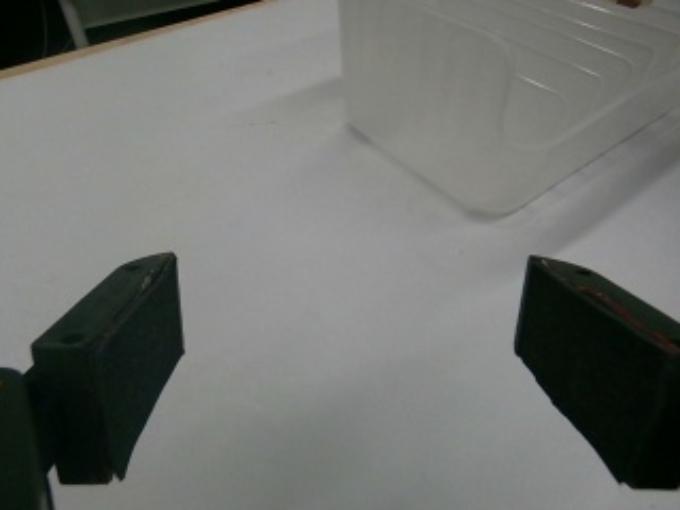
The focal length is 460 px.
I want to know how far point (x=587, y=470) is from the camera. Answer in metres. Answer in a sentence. Relative to the camera, point (x=587, y=470) sits at a depth of 0.164 m.
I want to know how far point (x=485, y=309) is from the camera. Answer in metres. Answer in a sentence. Relative to the camera, point (x=485, y=309) sits at a depth of 0.207 m.
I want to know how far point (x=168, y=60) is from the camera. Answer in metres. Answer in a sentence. Relative to the camera, point (x=168, y=60) sits at a depth of 0.356 m.
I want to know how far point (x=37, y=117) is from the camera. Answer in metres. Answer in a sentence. Relative to the camera, point (x=37, y=117) sits at a depth of 0.299 m.
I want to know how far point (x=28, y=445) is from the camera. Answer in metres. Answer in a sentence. Relative to the camera, point (x=28, y=445) sits at a depth of 0.051 m.
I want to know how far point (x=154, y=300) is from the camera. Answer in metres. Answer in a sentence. Relative to the camera, point (x=154, y=300) sits at a depth of 0.082 m.
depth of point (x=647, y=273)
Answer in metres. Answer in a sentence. Point (x=647, y=273) sits 0.226 m from the camera.
